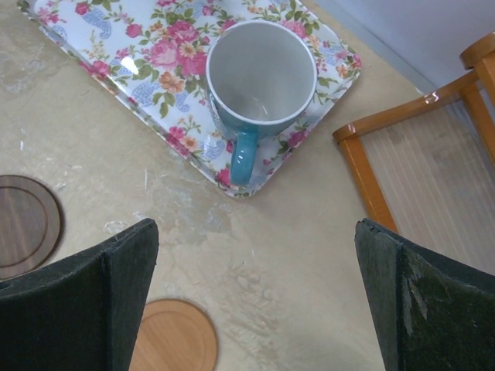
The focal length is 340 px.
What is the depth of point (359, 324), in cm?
33.2
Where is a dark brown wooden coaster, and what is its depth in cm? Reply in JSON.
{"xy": [4, 219], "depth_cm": 28.5}
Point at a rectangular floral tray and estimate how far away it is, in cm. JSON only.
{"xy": [136, 42], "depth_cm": 33.4}
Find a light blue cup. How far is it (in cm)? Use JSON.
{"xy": [261, 71], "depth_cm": 29.0}
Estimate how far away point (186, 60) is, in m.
0.340
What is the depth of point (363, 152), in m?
0.340
